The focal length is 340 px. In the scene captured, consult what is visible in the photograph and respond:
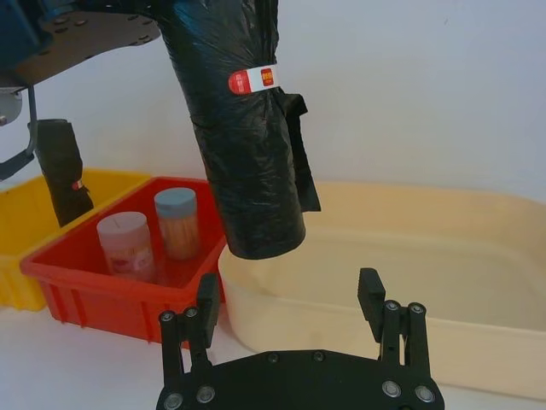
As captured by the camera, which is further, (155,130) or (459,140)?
(155,130)

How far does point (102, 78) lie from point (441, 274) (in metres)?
0.574

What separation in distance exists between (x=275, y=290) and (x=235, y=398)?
0.285 m

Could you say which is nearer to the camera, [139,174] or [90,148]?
[139,174]

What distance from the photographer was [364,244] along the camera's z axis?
46.6 centimetres

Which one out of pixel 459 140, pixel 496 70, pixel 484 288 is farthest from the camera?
pixel 459 140

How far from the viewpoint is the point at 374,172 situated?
0.502 metres

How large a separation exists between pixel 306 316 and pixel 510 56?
40.7 centimetres

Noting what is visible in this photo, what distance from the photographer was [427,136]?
46.6 centimetres

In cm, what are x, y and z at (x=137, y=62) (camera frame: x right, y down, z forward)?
(-20.9, -21.8, 51.4)

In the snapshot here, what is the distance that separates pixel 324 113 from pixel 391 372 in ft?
1.383

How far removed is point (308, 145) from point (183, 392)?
438 millimetres

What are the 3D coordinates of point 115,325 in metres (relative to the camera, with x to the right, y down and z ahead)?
(-0.150, 0.115, 0.317)

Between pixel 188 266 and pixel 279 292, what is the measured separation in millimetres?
122

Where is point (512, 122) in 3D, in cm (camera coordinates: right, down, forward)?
(31.3, -10.7, 43.7)

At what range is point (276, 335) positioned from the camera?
0.274 m

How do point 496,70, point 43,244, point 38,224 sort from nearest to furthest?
point 43,244 → point 496,70 → point 38,224

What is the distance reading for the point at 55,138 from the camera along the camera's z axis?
0.418 meters

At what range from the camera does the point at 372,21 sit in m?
0.426

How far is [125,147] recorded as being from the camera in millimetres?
579

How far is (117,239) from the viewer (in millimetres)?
335

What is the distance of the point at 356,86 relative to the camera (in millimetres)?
460

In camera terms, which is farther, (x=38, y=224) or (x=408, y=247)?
(x=38, y=224)
